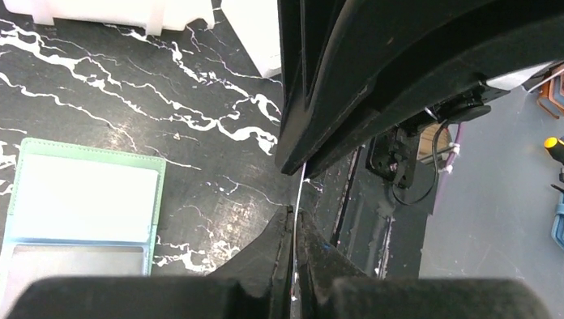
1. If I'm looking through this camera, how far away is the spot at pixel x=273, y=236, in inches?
4.1 inches
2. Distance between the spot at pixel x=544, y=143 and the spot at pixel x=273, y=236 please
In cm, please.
70.2 centimetres
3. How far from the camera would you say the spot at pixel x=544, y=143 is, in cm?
61.2 centimetres
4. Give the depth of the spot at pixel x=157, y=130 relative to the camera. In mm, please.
336 millimetres
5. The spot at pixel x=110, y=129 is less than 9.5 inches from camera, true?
no
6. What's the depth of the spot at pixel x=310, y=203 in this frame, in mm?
382 millimetres
